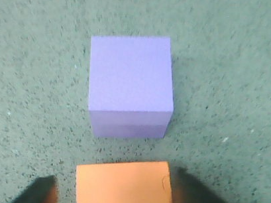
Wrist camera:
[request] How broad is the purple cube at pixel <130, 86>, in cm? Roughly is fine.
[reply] 6 cm.
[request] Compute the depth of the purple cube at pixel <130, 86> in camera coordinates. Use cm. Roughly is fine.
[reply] 24 cm.
